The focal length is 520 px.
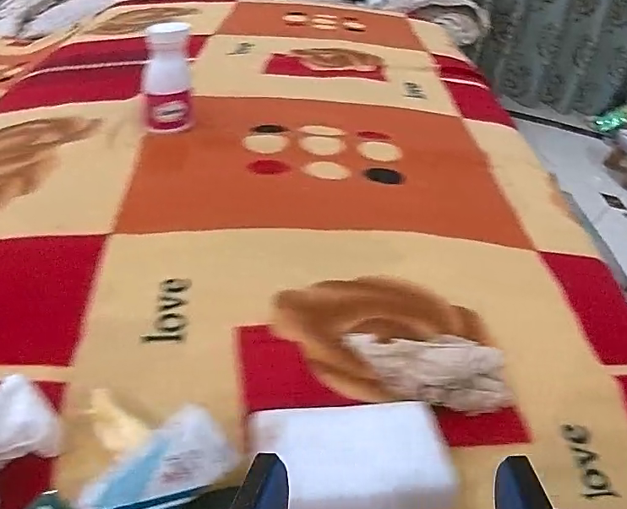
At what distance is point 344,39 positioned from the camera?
806 millimetres

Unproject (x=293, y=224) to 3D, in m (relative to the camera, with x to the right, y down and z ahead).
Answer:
(-0.015, -0.023, 0.397)

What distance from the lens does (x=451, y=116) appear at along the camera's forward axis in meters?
0.601

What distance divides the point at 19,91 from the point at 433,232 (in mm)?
559

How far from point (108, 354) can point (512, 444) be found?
0.787 feet

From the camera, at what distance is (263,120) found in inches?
20.92

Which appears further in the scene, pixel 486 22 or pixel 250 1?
pixel 486 22

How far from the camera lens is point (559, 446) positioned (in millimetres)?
262

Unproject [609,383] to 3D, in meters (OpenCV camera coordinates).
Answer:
(0.197, 0.082, 0.300)

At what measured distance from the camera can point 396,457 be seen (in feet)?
0.707

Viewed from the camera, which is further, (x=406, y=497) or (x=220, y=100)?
(x=220, y=100)

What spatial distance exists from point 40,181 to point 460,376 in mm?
384

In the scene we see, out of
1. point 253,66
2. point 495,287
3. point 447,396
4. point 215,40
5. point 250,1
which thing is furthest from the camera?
point 250,1

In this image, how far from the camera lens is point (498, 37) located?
1.967 metres

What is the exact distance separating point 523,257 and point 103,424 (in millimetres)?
328

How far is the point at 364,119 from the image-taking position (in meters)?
0.557

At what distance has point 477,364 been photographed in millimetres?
259

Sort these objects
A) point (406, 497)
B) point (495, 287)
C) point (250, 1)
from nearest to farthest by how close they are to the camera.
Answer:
point (406, 497) → point (495, 287) → point (250, 1)

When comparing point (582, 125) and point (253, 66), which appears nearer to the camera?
point (253, 66)

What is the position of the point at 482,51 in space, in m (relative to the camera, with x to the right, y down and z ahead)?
(0.675, -0.883, 2.013)

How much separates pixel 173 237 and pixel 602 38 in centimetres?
229.7

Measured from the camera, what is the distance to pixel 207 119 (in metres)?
0.525

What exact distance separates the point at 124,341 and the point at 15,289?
104 millimetres
